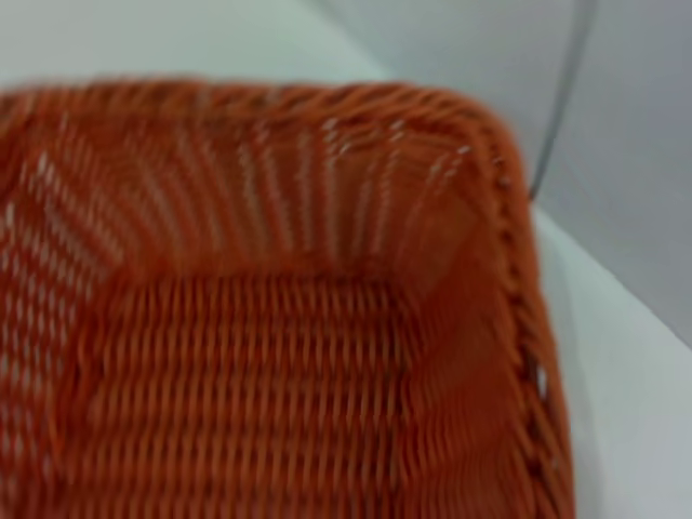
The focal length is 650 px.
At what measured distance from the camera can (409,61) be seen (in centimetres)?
35.4

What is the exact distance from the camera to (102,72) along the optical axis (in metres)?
0.400

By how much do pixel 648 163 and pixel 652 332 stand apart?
0.089m

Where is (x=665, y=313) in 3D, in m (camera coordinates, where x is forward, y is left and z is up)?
(0.292, -0.138, -0.023)

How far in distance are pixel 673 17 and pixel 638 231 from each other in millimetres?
96

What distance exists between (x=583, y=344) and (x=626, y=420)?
1.45 inches

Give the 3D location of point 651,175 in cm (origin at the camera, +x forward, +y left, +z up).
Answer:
(25.2, -11.3, 3.3)

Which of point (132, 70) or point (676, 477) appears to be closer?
point (676, 477)

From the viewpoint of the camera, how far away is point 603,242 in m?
0.298

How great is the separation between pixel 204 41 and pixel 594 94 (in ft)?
0.843

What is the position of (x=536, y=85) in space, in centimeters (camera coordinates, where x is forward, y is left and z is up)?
(27.8, -7.7, 7.4)

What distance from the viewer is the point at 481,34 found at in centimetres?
29.0

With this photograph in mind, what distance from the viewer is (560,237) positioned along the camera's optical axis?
32.1 centimetres

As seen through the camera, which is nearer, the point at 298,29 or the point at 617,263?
the point at 617,263

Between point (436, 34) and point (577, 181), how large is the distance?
0.325 ft

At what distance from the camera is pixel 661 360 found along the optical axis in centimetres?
29.6

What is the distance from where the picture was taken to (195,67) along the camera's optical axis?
40.1 cm

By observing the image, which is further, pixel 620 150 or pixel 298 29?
pixel 298 29

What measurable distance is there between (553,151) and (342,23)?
0.555 feet

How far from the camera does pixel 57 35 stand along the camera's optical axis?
1.389ft

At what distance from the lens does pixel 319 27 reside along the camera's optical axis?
16.27 inches
